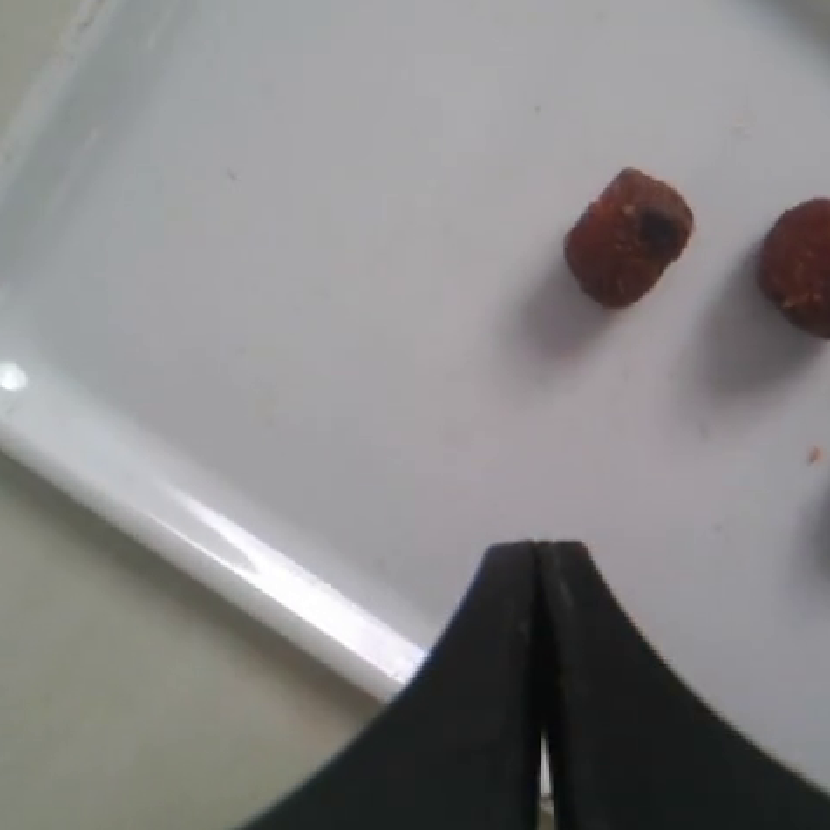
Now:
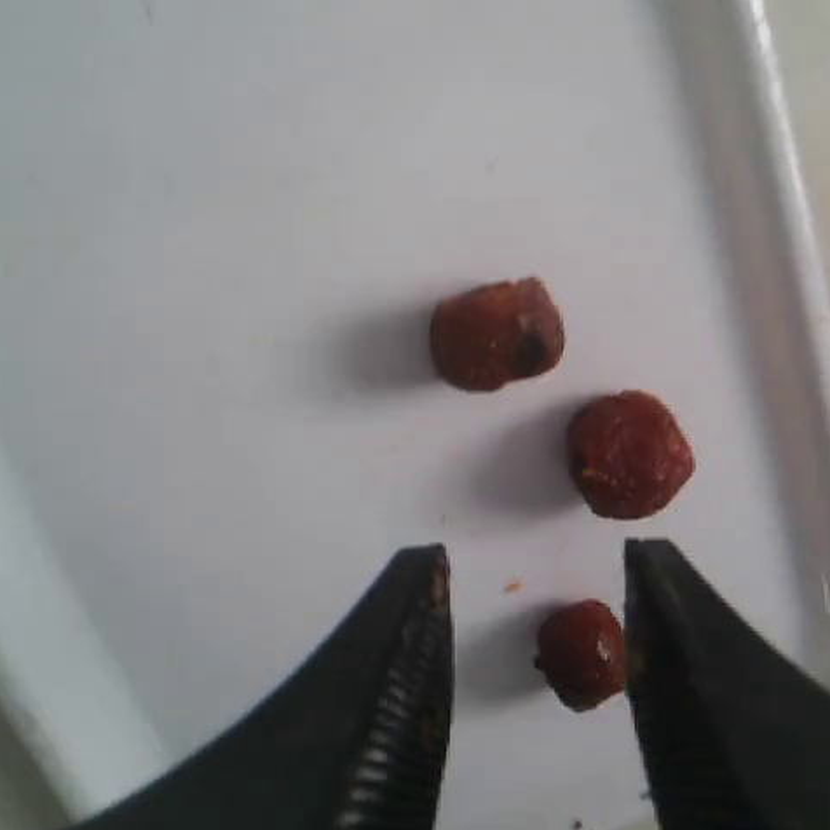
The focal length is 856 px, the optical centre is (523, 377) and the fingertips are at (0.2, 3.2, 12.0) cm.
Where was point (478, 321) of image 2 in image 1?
[595, 236]
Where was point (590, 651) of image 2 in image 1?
out of view
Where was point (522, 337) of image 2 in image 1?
[639, 224]
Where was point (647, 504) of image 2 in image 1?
out of view
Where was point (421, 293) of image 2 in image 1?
[549, 243]
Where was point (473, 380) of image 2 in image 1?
[626, 291]
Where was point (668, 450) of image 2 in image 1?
out of view
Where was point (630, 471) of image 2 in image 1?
[826, 277]
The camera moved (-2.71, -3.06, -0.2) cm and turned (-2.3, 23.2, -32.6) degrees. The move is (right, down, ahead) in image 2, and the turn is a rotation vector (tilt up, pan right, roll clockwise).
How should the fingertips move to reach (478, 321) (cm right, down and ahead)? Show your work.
In image 1: (595, 236)
Lens distortion: small
Without the rotation = (595, 236) rotated by (2.3, -23.2, 32.6) degrees = (337, 161)
Disparity in y = 161 - 321 = -160 px
Pixels from centre = 161 - 377 = -216 px
Depth = (focal length * move down - pixels from centre * move ahead) / disparity = (856 * (-3.06) - (-216) * (-0.2)) / (-160) = (-2619.36 - 43.2) / (-160) = -2662.56 / (-160) = 16.6 cm
Right of the camera = (x - centre x) * depth / focal length = (478 - 523) * 16.6 / 856 = -0.9 cm
Down from the camera = (y - centre y) * depth / focal length = (321 - 377) * 16.6 / 856 = -1.1 cm
From the fingertips = (right, down, depth) - fingertips = (-0.9, -1.1, 16.6) - (0.2, 3.2, 12.0) = (-1.1, -4.3, 4.6) cm
Between the fingers? no
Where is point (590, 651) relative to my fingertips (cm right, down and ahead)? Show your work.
In image 1: out of view, so can't triangulate
Estimated depth ~ 19.6 cm
Right of the camera = (x - centre x) * depth / focal length = (590 - 523) * 19.6 / 856 = 1.5 cm
Down from the camera = (y - centre y) * depth / focal length = (651 - 377) * 19.6 / 856 = 6.3 cm
From the fingertips = (right, down, depth) - fingertips = (1.5, 6.3, 19.6) - (0.2, 3.2, 12.0) = (1.3, 3.1, 7.6) cm
Between the fingers? no
